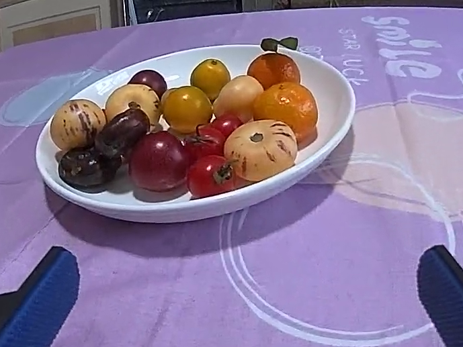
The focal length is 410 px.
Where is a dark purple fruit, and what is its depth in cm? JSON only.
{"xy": [89, 167], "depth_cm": 27.6}
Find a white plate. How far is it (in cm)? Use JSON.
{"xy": [287, 178], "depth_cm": 23.3}
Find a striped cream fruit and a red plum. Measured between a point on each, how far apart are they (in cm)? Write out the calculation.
Striped cream fruit: at (261, 151), depth ≈ 25.5 cm
Red plum: at (160, 162), depth ≈ 26.2 cm
Gap across the image ≈ 6.5 cm
Depth gap = 26.2 − 25.5 = 0.7 cm
Distance = √(gap across the image² + depth gap²) = √(6.5² + 0.7²) = 6.5 cm
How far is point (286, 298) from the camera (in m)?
0.203
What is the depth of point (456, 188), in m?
0.257
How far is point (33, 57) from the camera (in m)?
0.667
